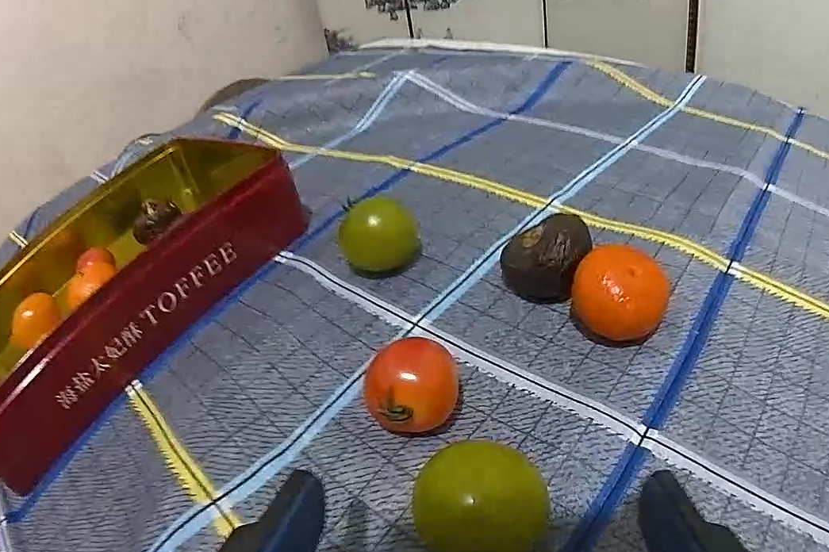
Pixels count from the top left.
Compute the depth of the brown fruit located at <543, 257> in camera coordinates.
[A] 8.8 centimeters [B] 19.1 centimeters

B

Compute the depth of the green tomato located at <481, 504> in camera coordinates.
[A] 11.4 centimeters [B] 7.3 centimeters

A

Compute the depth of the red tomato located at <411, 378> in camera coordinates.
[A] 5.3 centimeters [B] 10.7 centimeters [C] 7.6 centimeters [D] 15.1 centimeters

D

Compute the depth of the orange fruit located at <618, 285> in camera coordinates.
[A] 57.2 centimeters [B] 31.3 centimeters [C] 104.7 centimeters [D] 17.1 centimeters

D

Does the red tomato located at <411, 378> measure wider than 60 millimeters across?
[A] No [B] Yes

A

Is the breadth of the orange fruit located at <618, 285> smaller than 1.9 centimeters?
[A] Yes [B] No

B

